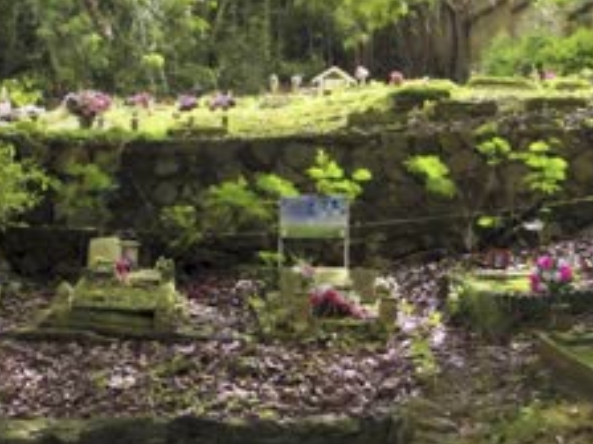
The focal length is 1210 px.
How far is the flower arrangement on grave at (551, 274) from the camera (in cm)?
738.3
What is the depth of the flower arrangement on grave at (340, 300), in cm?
783.2
